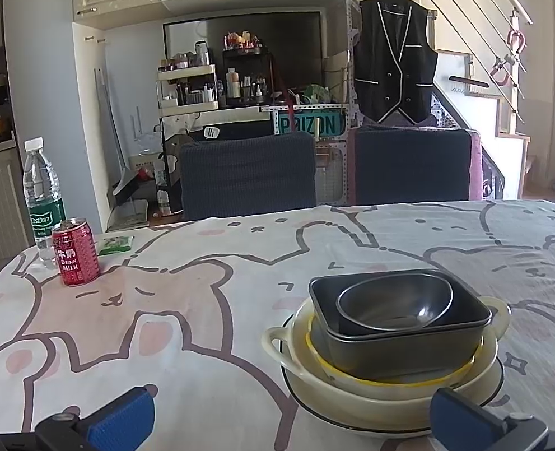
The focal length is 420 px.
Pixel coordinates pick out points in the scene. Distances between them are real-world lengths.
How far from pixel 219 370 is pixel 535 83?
3386 mm

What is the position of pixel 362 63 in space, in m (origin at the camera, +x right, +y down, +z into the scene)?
(0.446, -0.899, 2.138)

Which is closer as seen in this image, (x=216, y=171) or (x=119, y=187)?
(x=216, y=171)

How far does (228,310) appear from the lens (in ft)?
1.69

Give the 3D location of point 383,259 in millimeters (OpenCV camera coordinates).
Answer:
(161, 50, 625)

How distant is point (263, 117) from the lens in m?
2.28

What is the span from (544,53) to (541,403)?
337.4 cm

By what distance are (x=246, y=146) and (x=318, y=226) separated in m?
0.50

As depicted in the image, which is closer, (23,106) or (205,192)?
(205,192)

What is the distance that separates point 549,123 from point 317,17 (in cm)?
201.8

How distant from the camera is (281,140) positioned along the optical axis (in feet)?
3.94

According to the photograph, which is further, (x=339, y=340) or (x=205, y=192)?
(x=205, y=192)

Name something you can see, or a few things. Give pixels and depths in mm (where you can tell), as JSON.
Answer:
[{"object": "red can", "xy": [76, 260], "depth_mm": 602}, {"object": "table", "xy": [192, 334], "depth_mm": 471}, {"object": "water bottle", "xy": [42, 199]}]

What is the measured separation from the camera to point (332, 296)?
1.158ft

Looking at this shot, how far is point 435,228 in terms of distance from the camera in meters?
0.74

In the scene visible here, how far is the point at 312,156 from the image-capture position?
1.24 m

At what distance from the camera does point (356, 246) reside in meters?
0.68

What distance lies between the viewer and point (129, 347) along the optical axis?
1.475 feet
